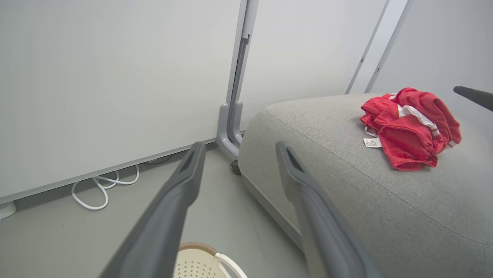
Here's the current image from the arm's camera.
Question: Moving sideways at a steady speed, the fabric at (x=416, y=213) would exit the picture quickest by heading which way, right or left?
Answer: Right.

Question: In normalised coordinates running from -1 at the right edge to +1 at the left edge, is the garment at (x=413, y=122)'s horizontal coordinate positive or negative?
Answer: Negative.

